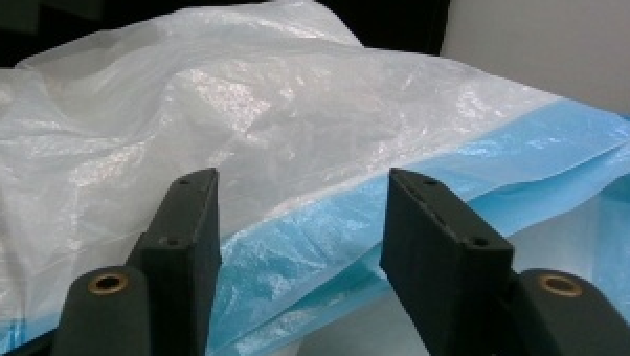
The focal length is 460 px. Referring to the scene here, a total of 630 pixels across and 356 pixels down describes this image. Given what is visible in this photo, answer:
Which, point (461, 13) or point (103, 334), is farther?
point (461, 13)

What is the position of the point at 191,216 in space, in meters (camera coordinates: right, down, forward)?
(-0.022, 0.007, 0.079)

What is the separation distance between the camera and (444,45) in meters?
1.905

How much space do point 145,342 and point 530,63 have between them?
1.903 m

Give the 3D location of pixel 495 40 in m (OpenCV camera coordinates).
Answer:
(0.662, -0.511, 1.778)

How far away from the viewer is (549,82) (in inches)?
67.56

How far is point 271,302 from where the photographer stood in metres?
0.116

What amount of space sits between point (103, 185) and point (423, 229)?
99 millimetres

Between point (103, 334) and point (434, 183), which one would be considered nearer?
point (103, 334)

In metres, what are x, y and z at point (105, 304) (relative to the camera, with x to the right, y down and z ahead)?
(-0.029, 0.017, 0.059)

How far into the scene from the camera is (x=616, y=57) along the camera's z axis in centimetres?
157.4

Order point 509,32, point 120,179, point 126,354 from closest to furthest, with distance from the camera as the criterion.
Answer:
point 126,354
point 120,179
point 509,32

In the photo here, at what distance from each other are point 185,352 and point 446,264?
0.151 ft

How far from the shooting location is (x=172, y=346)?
0.073m

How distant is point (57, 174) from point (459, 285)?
0.123 metres

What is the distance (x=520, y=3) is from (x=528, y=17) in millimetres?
59

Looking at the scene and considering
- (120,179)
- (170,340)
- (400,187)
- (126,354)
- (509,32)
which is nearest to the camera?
(126,354)

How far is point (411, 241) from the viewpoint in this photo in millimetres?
92

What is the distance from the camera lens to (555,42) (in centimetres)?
165.8

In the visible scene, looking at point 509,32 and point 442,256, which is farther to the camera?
point 509,32

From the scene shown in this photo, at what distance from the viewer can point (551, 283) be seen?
2.81 inches

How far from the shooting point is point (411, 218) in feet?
0.304
